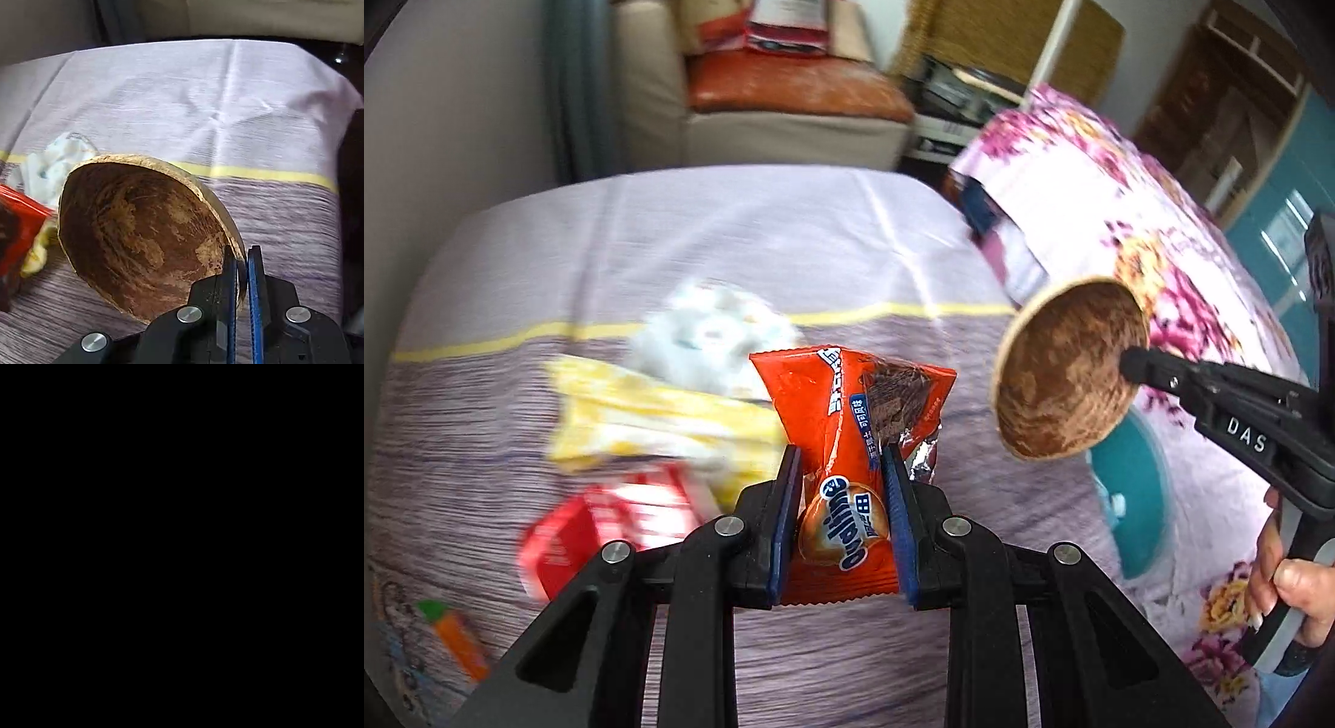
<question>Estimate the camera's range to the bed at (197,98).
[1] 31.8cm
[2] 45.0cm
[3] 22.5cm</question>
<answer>[1]</answer>
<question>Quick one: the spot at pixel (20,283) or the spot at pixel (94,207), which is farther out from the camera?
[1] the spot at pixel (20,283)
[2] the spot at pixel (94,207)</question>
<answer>[1]</answer>
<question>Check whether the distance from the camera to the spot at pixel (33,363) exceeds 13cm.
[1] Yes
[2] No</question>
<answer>[1]</answer>
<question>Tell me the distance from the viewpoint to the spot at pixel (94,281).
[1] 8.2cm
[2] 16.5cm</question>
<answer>[2]</answer>
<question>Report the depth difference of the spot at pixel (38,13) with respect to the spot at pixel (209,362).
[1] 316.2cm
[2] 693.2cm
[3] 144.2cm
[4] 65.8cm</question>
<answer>[4]</answer>
